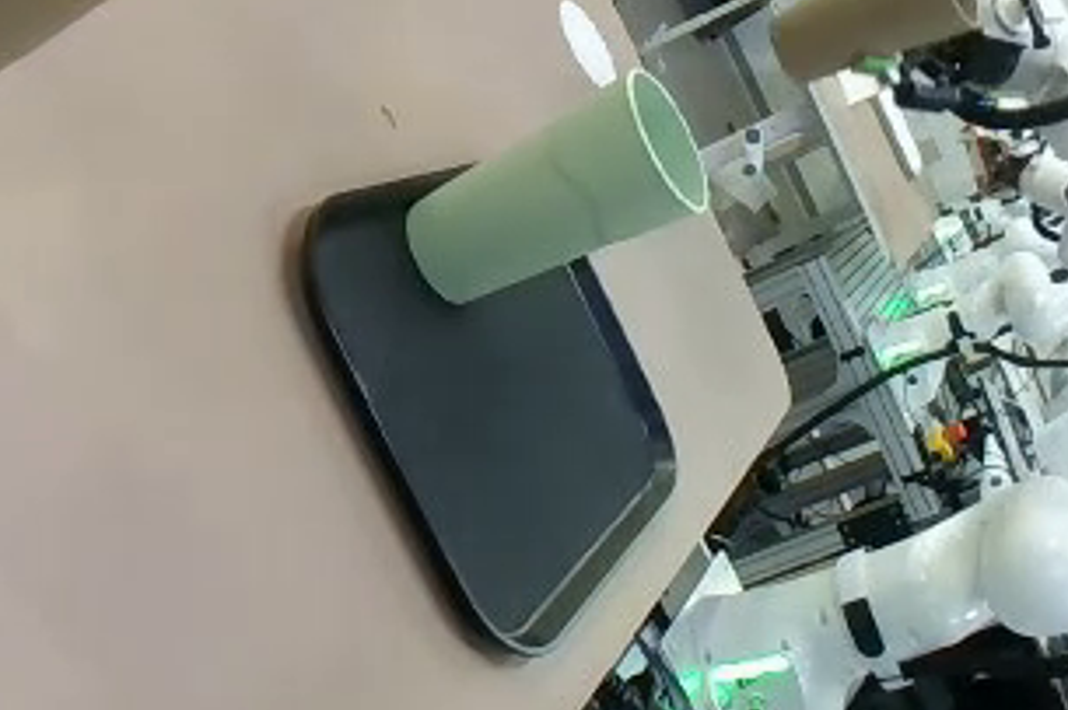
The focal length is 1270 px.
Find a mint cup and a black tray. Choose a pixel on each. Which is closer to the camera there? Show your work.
Mint cup: at (614, 173), depth: about 64.6 cm
Black tray: at (505, 407), depth: about 73.8 cm
Compare the depths: 64.6 < 73.8
Closer to the camera: mint cup
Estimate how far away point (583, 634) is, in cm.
71.6
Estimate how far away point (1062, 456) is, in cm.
283.7
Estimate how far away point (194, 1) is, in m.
0.59
